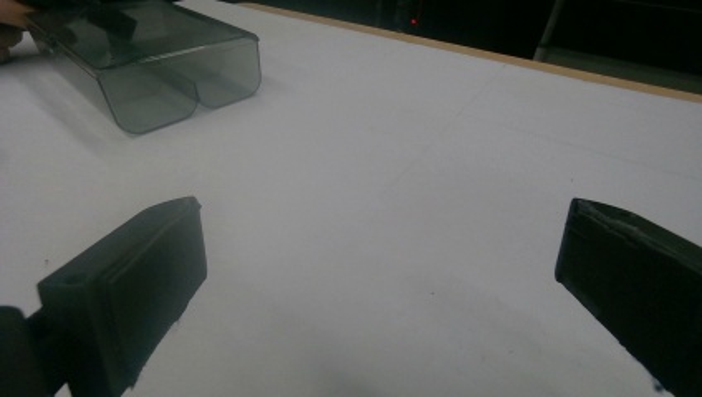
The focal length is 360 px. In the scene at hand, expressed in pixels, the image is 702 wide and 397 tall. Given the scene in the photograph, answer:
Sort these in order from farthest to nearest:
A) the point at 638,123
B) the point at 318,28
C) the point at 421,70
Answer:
the point at 318,28
the point at 421,70
the point at 638,123

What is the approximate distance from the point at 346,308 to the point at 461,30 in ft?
5.592

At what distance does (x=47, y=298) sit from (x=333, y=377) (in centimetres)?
10.0

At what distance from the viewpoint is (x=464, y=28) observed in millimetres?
1570

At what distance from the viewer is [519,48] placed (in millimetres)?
1504

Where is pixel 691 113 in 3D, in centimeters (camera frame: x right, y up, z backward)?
(30.8, 7.7, -32.4)

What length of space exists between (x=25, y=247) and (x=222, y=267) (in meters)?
0.097

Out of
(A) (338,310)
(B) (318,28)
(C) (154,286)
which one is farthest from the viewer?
(B) (318,28)

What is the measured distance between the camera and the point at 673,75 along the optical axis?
126.7cm

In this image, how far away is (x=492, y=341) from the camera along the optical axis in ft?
0.468

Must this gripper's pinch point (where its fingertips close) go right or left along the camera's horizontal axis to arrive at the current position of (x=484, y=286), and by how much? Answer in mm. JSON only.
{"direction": "right", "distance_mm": 52}

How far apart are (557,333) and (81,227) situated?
22.9 centimetres

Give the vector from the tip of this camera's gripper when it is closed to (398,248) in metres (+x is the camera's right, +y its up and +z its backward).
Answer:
(0.015, -0.019, -0.067)

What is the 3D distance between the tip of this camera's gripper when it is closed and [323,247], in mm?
71

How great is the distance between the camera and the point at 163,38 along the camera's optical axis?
0.282 metres

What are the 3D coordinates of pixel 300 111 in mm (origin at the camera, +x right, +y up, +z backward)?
(-40, 70, -292)

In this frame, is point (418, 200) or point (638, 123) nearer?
point (418, 200)

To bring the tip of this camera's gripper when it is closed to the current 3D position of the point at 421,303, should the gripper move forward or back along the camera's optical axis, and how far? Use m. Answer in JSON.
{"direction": "forward", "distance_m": 0.043}

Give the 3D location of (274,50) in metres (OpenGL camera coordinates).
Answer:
(-0.087, 0.168, -0.409)

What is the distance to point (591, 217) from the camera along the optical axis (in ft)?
0.251

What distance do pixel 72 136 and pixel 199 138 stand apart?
0.089 meters

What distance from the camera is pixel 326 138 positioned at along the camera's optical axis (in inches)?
10.26

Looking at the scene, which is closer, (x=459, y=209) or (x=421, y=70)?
(x=459, y=209)

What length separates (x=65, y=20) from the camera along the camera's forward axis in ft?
1.074

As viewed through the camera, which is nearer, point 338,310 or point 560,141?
point 338,310

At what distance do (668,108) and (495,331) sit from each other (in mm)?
328

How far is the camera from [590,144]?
0.885ft
